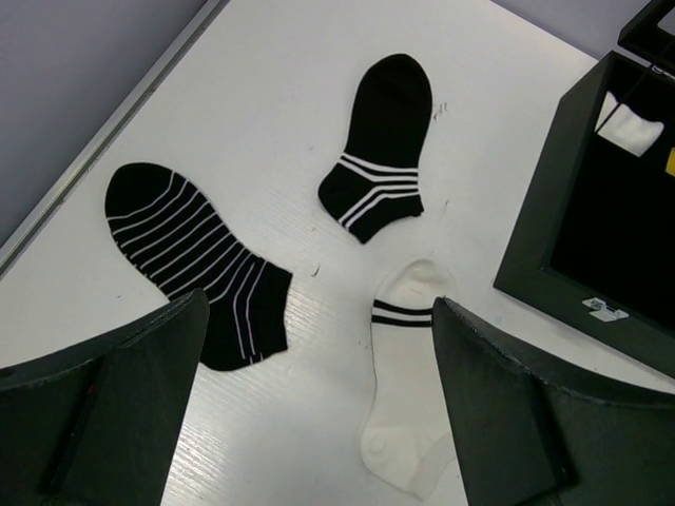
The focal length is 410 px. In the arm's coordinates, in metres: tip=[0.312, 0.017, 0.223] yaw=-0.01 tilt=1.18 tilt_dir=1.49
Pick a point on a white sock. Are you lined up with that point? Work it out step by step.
White sock: at (406, 440)
Spot straight below the gripper: (288, 348)
Offset right in the picture ≈ 0.100 m
Offset up in the picture ≈ -0.072 m
Picture right, in the arm's axes = (cos(yaw), sin(yaw)) = (cos(-0.01), sin(-0.01)) = (1.000, -0.010)
Picture up, in the arm's axes = (-sin(yaw), cos(yaw)) = (0.010, 1.000)
Move = offset right × picture right + offset up × picture up = 0.100 × (1.000, -0.010) + (-0.072) × (0.010, 1.000) = (0.099, -0.073) m
Goal = tip + move = (0.312, 0.017) + (0.099, -0.073) = (0.411, -0.056) m
Distance to move = √(0.099² + (-0.073)²) = 0.123 m
Lined up (within 0.02 m)? 0.123 ≥ 0.02, so no
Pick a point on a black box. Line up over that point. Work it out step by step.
Black box: at (589, 257)
Spot straight below the gripper: (288, 348)
Offset right in the picture ≈ 0.268 m
Offset up in the picture ≈ 0.084 m
Picture right, in the arm's axes = (cos(yaw), sin(yaw)) = (cos(-0.01), sin(-0.01)) = (1.000, -0.010)
Picture up, in the arm's axes = (-sin(yaw), cos(yaw)) = (0.010, 1.000)
Move = offset right × picture right + offset up × picture up = 0.268 × (1.000, -0.010) + 0.084 × (0.010, 1.000) = (0.269, 0.081) m
Goal = tip + move = (0.312, 0.017) + (0.269, 0.081) = (0.581, 0.098) m
Distance to move = √(0.269² + 0.081²) = 0.281 m
Lined up before the move (within 0.02 m)? 0.281 ≥ 0.02, so no
